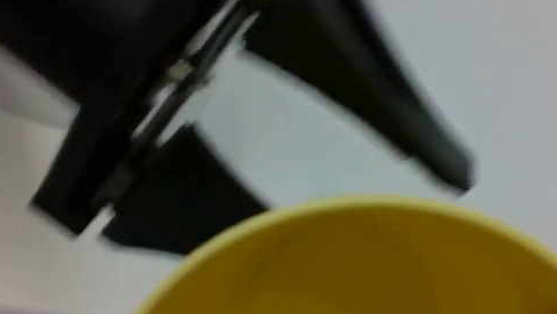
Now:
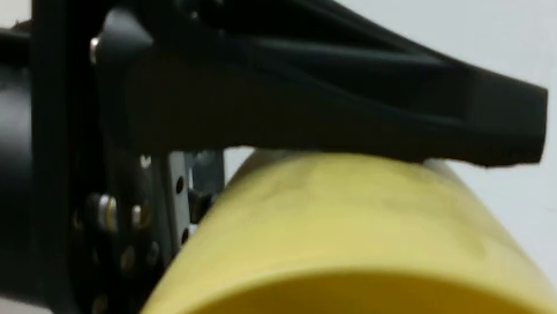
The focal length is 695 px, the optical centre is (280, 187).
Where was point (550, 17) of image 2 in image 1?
out of view
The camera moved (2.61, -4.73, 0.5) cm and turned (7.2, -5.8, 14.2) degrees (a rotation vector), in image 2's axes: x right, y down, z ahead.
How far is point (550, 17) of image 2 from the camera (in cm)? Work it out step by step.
In image 1: out of view, so can't triangulate
Estimated depth ≈ 61.0 cm
